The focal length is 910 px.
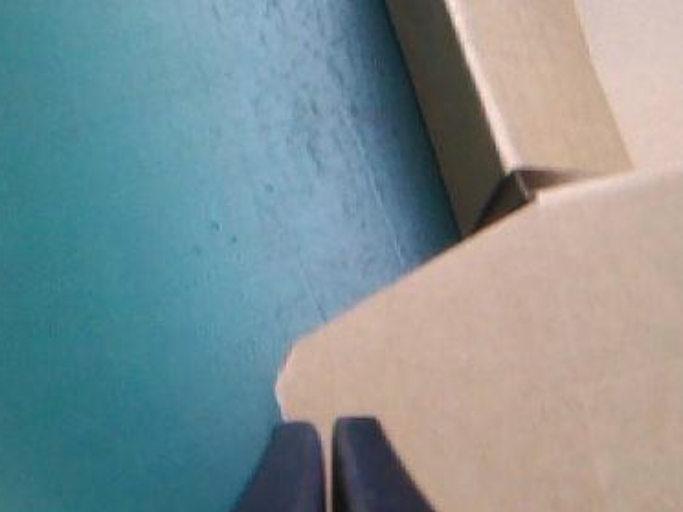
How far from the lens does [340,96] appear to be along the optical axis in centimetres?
41.5

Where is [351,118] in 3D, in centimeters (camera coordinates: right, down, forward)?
(0.5, -6.3, 41.2)

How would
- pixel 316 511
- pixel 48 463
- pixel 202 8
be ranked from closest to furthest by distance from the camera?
pixel 316 511
pixel 48 463
pixel 202 8

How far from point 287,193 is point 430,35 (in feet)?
0.316

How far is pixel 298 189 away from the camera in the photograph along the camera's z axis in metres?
0.402

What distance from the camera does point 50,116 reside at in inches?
16.09

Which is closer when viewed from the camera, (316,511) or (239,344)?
(316,511)

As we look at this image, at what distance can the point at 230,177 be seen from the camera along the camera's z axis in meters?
0.403

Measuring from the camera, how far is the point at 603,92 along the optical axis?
385 mm

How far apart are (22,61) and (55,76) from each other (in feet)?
0.057

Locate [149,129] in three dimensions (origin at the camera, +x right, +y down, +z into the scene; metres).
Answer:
(-0.087, -0.057, 0.408)

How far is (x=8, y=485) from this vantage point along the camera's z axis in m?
0.364

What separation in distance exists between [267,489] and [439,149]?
0.305 m

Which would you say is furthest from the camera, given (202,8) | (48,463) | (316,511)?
(202,8)

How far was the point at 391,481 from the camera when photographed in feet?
0.322

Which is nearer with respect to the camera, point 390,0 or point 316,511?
point 316,511

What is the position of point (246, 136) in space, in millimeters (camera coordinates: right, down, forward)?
(-43, -54, 408)

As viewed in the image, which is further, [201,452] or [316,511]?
[201,452]

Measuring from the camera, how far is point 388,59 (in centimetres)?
42.0

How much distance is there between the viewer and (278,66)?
41.8 cm

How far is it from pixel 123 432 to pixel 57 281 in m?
0.071

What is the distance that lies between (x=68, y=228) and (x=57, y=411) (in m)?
0.079

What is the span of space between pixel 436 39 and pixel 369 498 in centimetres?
27.2
